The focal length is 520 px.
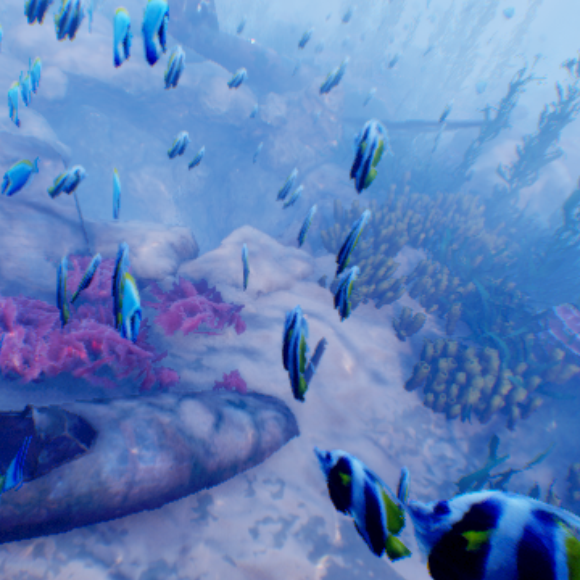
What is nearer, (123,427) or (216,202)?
(123,427)

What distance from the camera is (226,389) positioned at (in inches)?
277

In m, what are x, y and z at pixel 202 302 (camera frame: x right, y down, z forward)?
(-1.43, 0.20, 8.09)

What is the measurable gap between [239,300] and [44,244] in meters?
3.32

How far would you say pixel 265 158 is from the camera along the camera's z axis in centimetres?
1708

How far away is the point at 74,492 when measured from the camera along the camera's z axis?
15.3 feet

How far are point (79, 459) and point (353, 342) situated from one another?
5188 millimetres

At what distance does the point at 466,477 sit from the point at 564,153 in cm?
1809

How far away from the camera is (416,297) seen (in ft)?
33.4

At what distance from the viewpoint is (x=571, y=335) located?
9.04 meters

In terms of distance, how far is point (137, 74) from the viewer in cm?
1647

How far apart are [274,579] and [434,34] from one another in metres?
34.4

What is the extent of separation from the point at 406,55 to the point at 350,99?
783 inches

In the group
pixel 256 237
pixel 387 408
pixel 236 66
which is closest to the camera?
pixel 387 408

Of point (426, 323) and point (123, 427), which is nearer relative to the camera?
point (123, 427)

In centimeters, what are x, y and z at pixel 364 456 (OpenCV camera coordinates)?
(99, 231, 729)

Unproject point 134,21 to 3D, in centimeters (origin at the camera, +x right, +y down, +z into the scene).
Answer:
(-680, -1156, 2175)

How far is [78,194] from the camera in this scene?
17.2 meters

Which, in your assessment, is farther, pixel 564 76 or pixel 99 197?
pixel 564 76

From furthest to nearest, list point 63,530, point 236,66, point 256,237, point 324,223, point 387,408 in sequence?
point 236,66
point 324,223
point 256,237
point 387,408
point 63,530

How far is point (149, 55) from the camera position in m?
3.16

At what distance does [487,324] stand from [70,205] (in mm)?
7730

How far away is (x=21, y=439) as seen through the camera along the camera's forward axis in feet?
16.0
